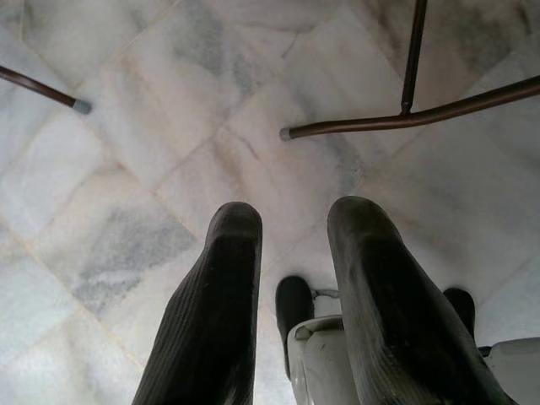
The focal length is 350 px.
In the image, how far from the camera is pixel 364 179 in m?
0.68

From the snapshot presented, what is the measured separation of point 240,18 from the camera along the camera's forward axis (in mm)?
718

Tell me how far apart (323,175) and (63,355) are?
61.1 cm

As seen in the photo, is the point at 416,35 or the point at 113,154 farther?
the point at 113,154

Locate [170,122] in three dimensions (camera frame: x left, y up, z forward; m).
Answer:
(0.205, 0.159, 0.698)

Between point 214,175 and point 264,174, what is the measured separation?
3.89 inches

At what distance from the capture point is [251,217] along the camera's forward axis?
10.1 centimetres

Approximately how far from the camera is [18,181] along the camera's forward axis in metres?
0.70

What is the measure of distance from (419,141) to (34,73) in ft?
2.65

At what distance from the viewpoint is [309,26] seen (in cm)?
71.3

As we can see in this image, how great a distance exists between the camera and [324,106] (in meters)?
0.69

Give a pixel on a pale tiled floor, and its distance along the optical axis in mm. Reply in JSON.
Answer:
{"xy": [126, 170], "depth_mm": 690}

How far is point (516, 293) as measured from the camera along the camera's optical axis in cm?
64.4

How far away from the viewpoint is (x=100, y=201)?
0.68m

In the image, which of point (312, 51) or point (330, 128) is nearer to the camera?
point (330, 128)

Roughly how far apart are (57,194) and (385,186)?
2.144ft

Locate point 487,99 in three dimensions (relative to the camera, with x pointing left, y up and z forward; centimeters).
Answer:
(-27.2, 12.8, 43.3)
